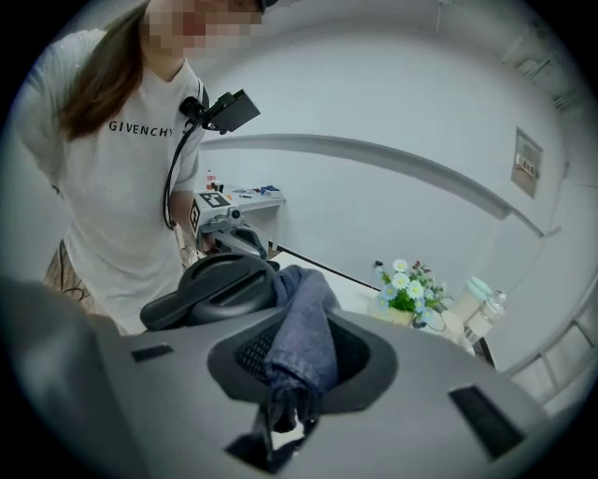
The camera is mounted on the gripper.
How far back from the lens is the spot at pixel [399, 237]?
~4.0 ft
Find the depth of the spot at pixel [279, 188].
~5.7 ft
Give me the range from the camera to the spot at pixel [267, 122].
~4.7 ft
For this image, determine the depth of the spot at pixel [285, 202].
~5.8 ft
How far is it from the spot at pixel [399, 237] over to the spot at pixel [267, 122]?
~6.5 ft
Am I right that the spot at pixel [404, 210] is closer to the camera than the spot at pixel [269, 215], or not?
yep
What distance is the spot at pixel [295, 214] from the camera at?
~5.7 ft
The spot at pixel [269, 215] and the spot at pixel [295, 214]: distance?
~1.4 ft
